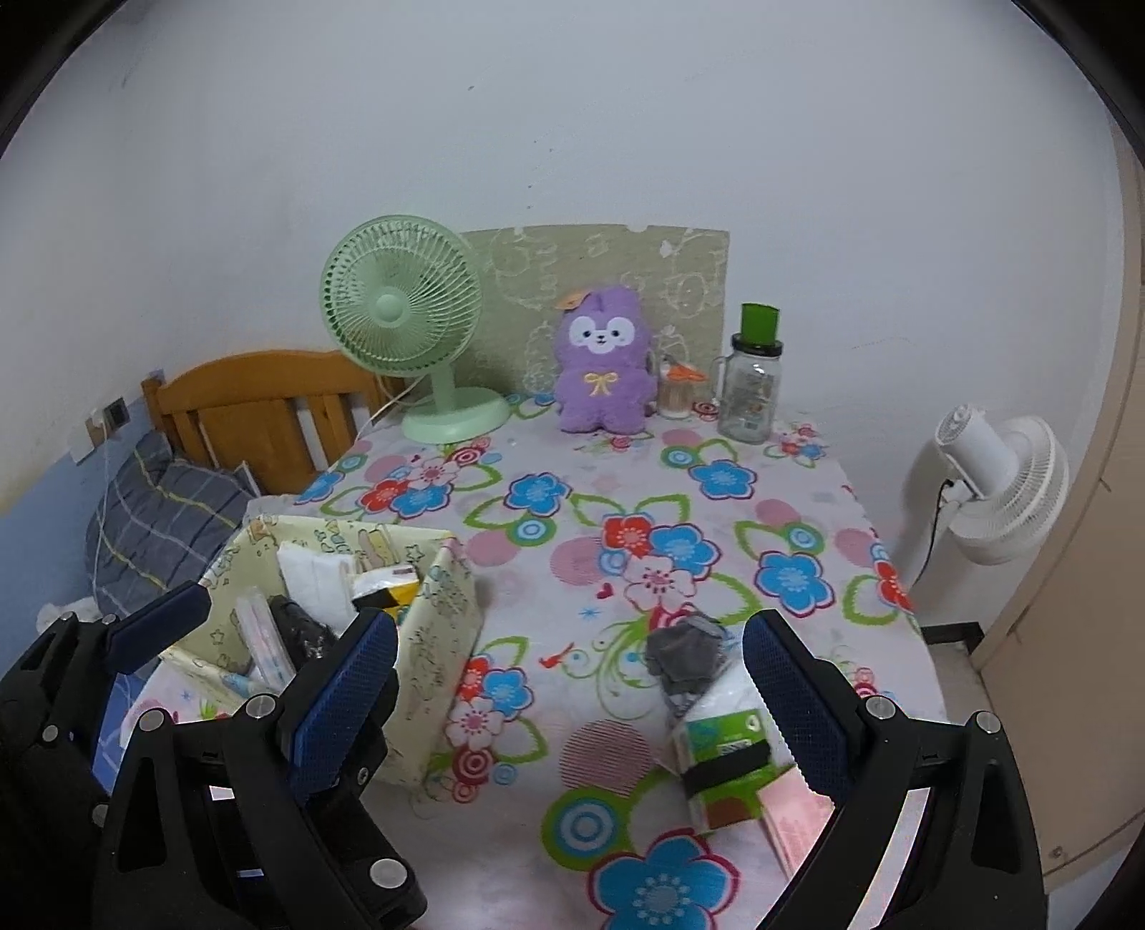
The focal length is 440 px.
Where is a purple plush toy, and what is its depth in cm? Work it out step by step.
Pixel: (606, 385)
Edges: (557, 360), (645, 360)
Size in pixels = 645 - 557 = 88 px
True size ≈ 12.3 cm
Distance = focal length × true size / size in pixels = 440 × 12.3 / 88 = 61.5 cm
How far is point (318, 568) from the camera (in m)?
0.29
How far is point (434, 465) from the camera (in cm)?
55.7
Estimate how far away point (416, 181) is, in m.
0.55
